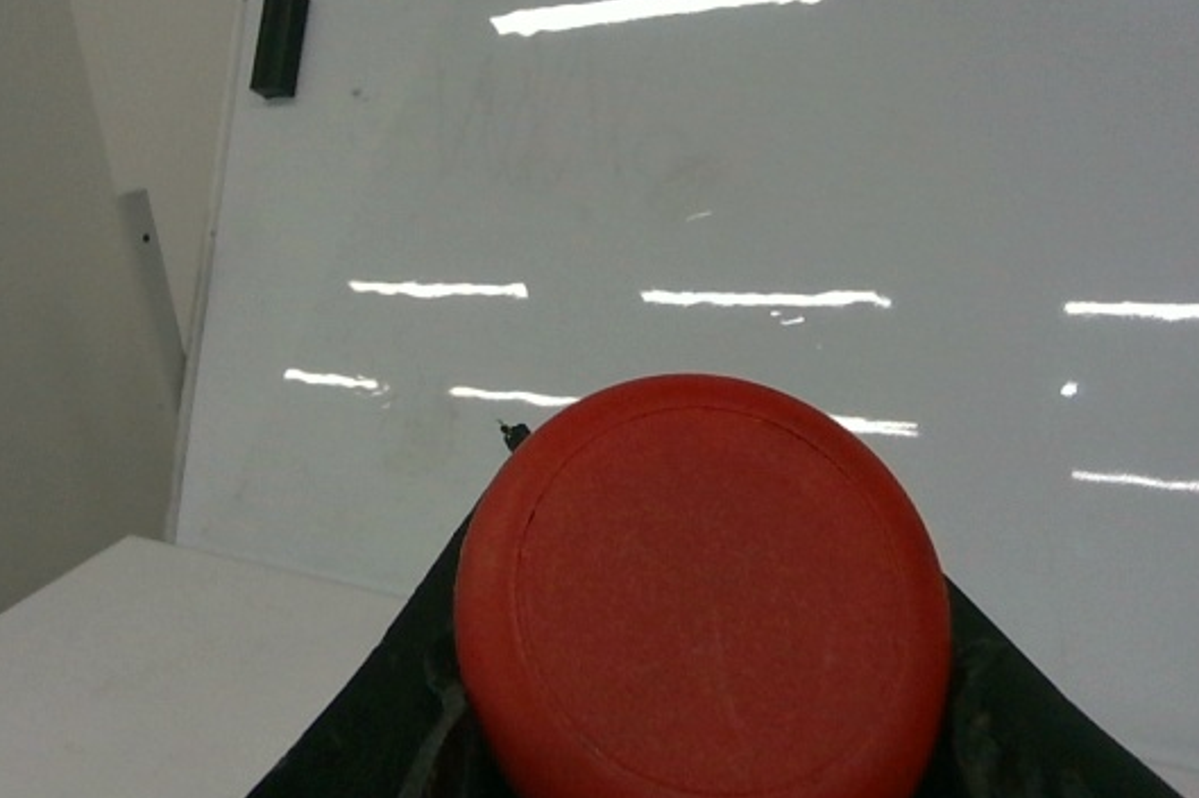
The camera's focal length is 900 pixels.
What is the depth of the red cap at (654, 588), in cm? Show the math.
Physical size ≈ 3.8 cm
Endpoints: (456, 588), (944, 588)
Size in the image = 944 − 456 = 488 px
Depth = focal length × physical size ÷ size in the image = 900 × 3.8 ÷ 488 = 7.0 cm
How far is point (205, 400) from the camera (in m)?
1.069
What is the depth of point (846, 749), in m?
0.061
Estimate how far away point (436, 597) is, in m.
0.076
